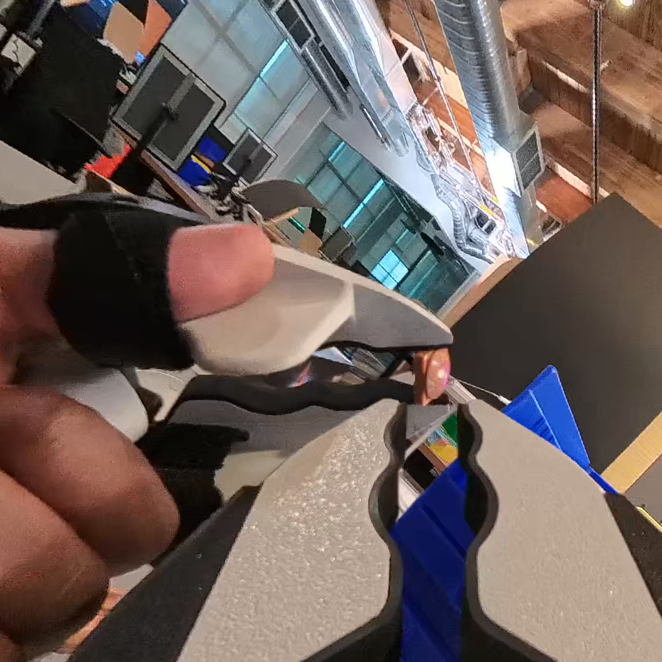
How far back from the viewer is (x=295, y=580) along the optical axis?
0.072 m

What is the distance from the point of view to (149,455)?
15.4cm

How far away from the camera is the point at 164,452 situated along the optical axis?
154mm

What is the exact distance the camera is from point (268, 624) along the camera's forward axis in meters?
0.066

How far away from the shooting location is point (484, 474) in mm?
92

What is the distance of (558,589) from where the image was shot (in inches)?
2.51

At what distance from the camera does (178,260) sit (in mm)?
125

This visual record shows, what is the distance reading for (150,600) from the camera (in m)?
0.072
